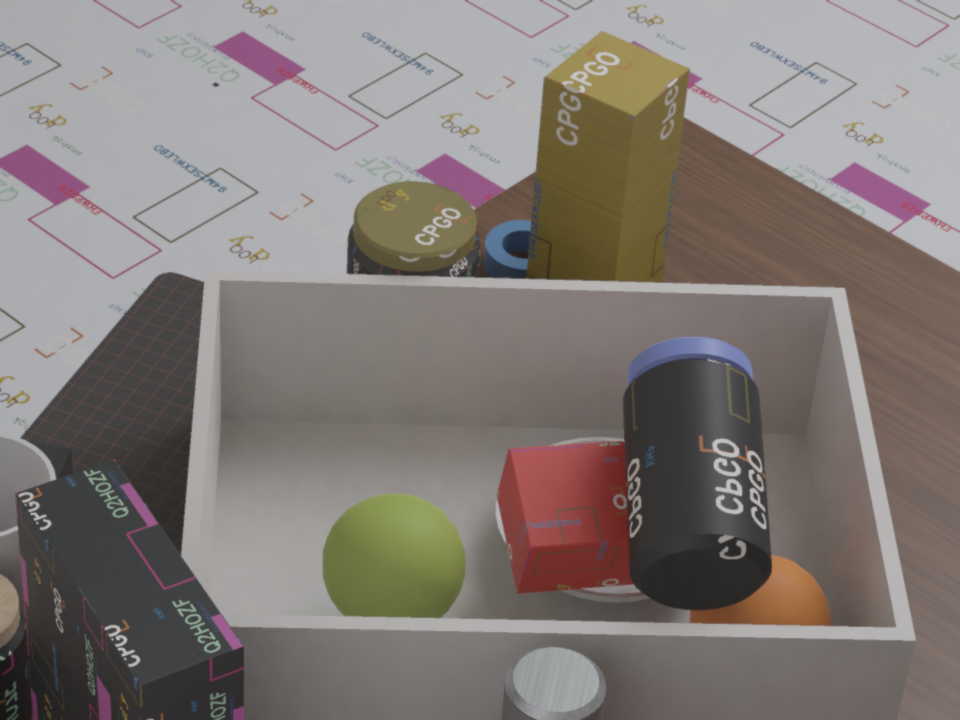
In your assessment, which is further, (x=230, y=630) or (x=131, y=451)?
(x=131, y=451)

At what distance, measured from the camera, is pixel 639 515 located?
1.460 m

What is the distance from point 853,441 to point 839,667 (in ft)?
0.576

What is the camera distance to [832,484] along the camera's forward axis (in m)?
1.634

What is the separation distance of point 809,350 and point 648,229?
145 mm

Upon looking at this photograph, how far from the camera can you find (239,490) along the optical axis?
165.9cm

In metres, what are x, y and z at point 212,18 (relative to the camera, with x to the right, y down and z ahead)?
(-0.321, -0.409, 3.166)

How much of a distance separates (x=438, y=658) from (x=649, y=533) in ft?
0.439

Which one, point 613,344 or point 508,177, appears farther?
point 508,177

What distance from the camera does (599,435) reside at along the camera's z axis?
5.630 ft

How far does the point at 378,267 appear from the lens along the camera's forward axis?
1653 mm

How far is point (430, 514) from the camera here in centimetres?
151.5

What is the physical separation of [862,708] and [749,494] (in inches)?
5.37

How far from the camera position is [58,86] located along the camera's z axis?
304.4 centimetres

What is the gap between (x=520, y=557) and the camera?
5.004ft

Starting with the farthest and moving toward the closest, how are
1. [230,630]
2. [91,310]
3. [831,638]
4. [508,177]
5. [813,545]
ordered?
[508,177] → [91,310] → [813,545] → [831,638] → [230,630]

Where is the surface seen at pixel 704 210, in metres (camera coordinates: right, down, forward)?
(0.162, -0.108, 1.909)
